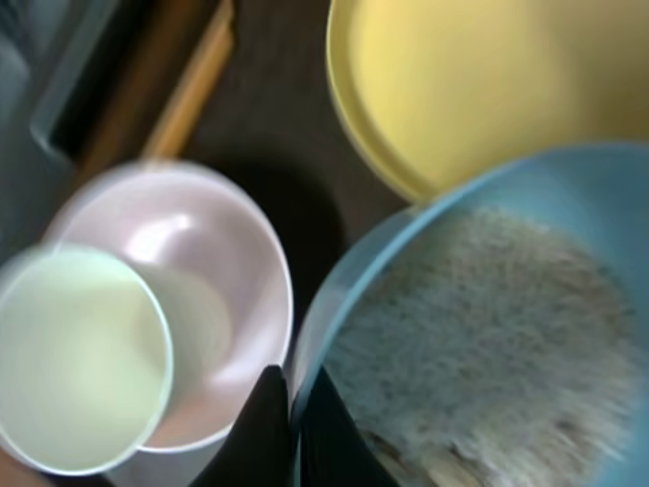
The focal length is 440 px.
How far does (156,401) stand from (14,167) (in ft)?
0.458

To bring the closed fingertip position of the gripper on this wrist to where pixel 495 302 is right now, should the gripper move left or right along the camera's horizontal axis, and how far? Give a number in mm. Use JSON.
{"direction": "right", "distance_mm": 52}

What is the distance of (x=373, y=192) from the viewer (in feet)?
0.719

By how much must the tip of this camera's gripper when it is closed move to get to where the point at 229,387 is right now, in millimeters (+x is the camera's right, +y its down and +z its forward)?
(-38, 36, 116)

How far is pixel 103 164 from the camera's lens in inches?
9.41

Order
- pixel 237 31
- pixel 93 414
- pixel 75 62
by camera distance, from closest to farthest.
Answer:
pixel 93 414, pixel 75 62, pixel 237 31

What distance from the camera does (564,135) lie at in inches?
8.24

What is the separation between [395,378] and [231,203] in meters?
0.106

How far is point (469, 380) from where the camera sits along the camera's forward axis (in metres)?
0.117

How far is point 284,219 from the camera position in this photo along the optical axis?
224 millimetres

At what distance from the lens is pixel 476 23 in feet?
0.718

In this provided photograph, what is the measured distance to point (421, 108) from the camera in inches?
8.59

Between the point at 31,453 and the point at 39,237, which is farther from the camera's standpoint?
the point at 39,237

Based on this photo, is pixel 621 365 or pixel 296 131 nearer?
pixel 621 365

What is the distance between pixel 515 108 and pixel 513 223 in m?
0.123

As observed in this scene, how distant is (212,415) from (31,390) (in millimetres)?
72

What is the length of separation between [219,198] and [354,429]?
0.140 meters

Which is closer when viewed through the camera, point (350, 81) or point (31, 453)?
point (31, 453)

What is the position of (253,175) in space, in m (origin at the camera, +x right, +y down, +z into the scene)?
(-0.038, -0.036, 0.228)

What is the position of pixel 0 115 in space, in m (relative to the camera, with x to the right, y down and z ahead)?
(-0.151, -0.060, 0.190)

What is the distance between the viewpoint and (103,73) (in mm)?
232

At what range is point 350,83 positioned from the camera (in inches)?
8.48

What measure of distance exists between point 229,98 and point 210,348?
13.4cm

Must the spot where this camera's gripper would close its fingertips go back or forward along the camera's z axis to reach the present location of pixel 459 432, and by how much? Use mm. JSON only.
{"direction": "forward", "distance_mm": 23}

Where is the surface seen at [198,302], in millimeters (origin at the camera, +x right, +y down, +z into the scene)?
(-67, 31, 225)

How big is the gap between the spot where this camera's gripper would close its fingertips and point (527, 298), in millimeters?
69

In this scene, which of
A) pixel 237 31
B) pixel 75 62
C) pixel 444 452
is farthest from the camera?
pixel 237 31
